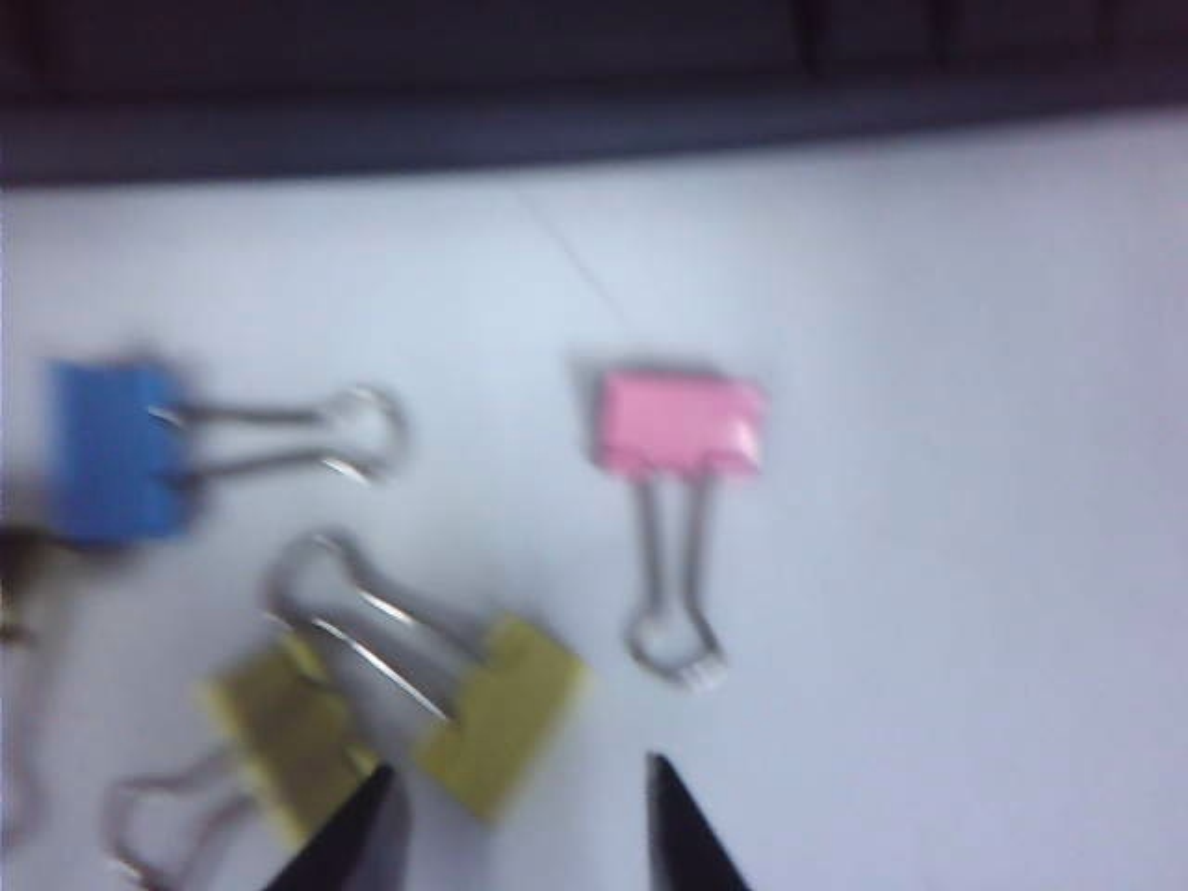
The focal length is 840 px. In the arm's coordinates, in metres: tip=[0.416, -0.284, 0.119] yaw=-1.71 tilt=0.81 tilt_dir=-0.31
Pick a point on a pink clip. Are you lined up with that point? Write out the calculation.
Pink clip: pixel (682, 424)
Where the gripper would land if it went straight down: (510, 766)
Offset right in the picture ≈ 0.024 m
Offset up in the picture ≈ 0.052 m
Picture right, in the arm's axes = (cos(yaw), sin(yaw)) = (cos(-1.71), sin(-1.71)) = (-0.139, -0.990)
Picture up, in the arm's axes = (-sin(yaw), cos(yaw)) = (0.990, -0.139)
Move = offset right × picture right + offset up × picture up = 0.024 × (-0.139, -0.990) + 0.052 × (0.990, -0.139) = (0.048, -0.031) m
New position = tip + move = (0.416, -0.284) + (0.048, -0.031) = (0.464, -0.315) m
Length of the move = √(0.048² + (-0.031)²) = 0.057 m
Lined up (within 0.02 m)? 0.057 ≥ 0.02, so no
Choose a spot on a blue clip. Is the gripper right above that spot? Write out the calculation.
Blue clip: pixel (116, 451)
Where the gripper would land if it went straight down: (510, 766)
Offset right in the picture ≈ -0.058 m
Offset up in the picture ≈ 0.041 m
Picture right, in the arm's axes = (cos(yaw), sin(yaw)) = (cos(-1.71), sin(-1.71)) = (-0.139, -0.990)
Picture up, in the arm's axes = (-sin(yaw), cos(yaw)) = (0.990, -0.139)
Move = offset right × picture right + offset up × picture up = -0.058 × (-0.139, -0.990) + 0.041 × (0.990, -0.139) = (0.049, 0.052) m
New position = tip + move = (0.416, -0.284) + (0.049, 0.052) = (0.465, -0.232) m
Length of the move = √(0.049² + 0.052²) = 0.071 m
Lined up (within 0.02 m)? 0.071 ≥ 0.02, so no
